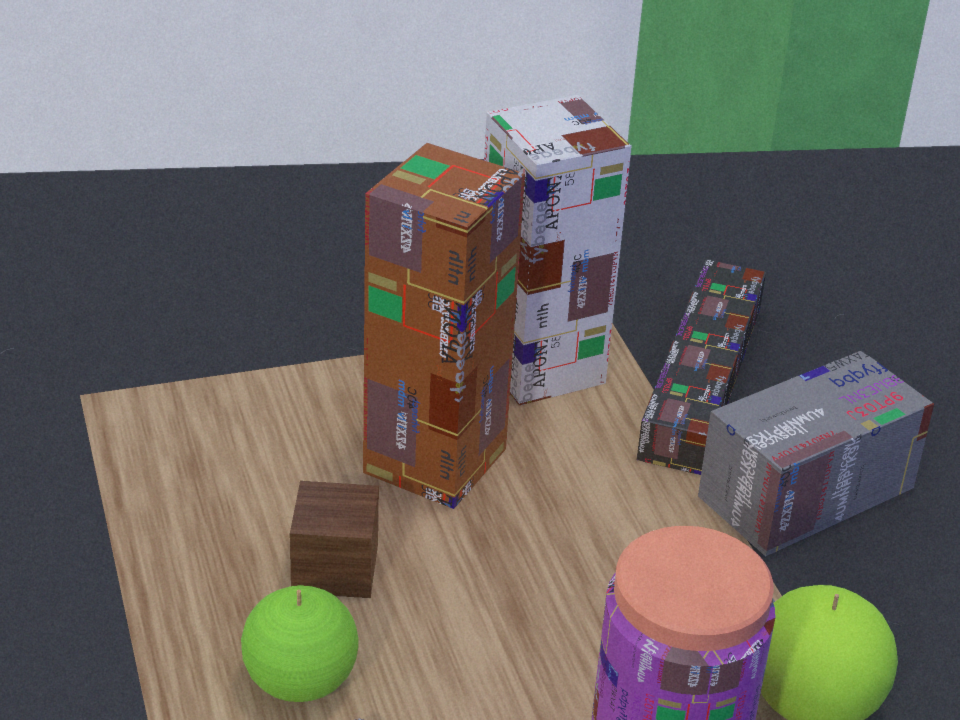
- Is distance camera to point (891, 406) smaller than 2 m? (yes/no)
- Yes.
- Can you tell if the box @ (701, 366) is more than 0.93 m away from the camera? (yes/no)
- Yes.
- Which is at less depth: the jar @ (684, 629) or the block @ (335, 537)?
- The nearer one is the jar.
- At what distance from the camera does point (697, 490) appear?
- I'd estimate 1.196 m.
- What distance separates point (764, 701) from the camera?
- It's roughly 1.046 m from the lens.
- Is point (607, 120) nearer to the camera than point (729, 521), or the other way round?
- That would be point (729, 521).
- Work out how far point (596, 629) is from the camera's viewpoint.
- About 1.087 m.
